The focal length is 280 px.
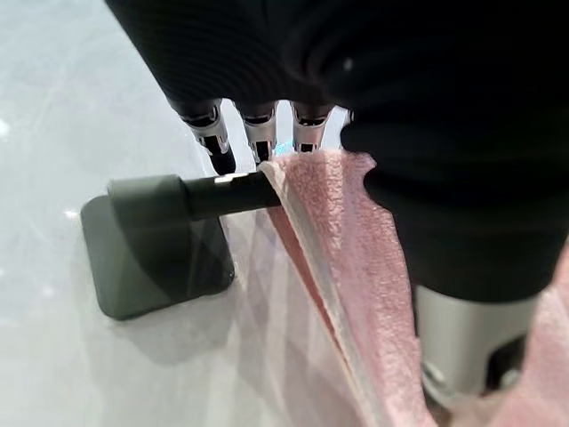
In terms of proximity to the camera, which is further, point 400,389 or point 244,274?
point 244,274

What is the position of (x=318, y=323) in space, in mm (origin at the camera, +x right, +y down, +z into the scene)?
(17, 58, 171)

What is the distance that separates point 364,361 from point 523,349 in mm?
73

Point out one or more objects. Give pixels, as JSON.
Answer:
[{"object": "dark wall-mounted rail", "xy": [226, 191]}]

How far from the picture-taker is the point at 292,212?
123 mm

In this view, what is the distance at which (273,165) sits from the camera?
12.1cm

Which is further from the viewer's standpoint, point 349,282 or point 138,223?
point 349,282

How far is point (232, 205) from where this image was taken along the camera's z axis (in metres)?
0.12

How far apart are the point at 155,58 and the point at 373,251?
119mm

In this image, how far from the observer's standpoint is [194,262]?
15.3 cm

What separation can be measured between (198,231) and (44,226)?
7.6cm

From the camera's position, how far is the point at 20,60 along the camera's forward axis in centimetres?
16.8

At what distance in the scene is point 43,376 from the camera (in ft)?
0.41

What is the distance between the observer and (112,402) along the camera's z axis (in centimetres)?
12.9

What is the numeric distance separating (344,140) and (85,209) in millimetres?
150

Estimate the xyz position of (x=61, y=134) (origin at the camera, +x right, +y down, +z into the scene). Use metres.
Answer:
(-0.133, -0.055, 0.162)

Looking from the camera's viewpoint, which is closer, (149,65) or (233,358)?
(149,65)

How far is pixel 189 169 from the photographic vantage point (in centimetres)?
17.9
